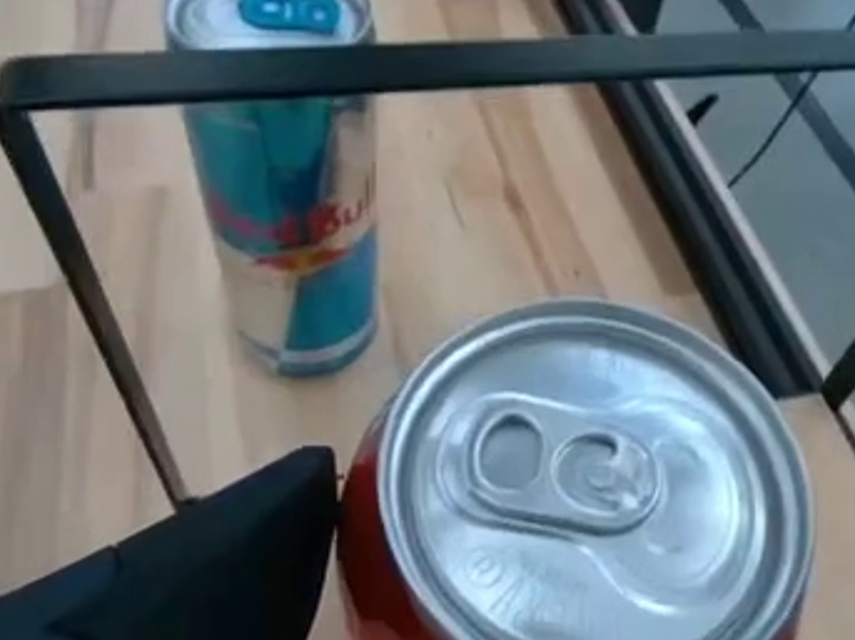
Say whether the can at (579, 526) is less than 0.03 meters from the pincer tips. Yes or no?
yes

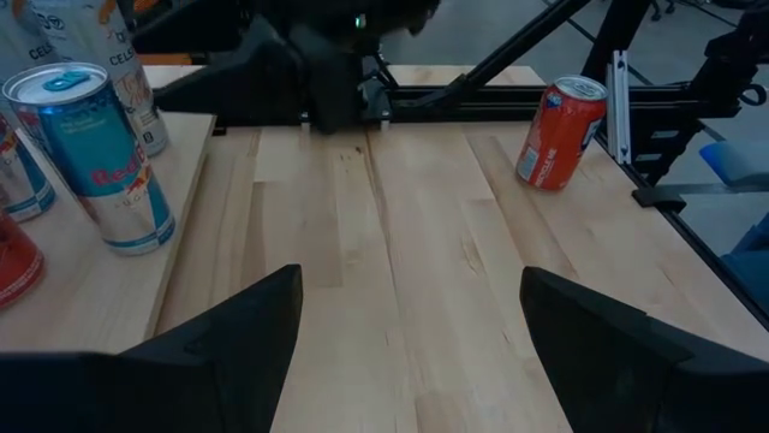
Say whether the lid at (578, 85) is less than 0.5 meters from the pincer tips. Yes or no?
yes

